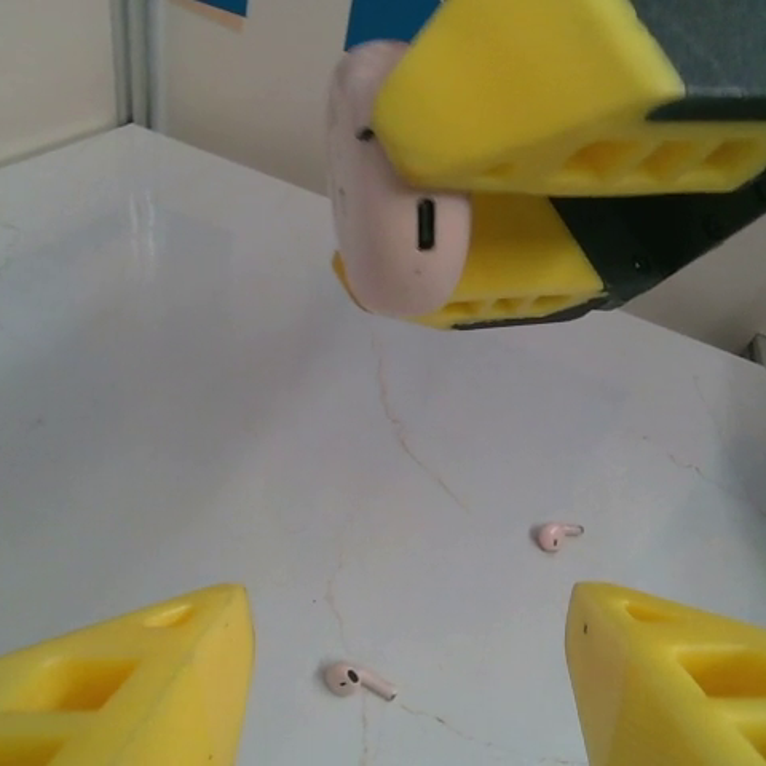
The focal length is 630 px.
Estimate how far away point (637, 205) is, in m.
0.159
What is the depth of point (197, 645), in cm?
7.2
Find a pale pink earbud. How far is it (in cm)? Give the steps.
Position in the image: (343, 677)
Edges: (324, 678), (389, 683)
Apparent size = sqrt((389 - 324)**2 + (683 - 678)**2) = 65 px
Actual size ~ 3.0 cm
Distance from the camera = focal length * actual size / apparent size = 630 * 3.0 / 65 = 29.1 cm
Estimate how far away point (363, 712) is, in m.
0.274
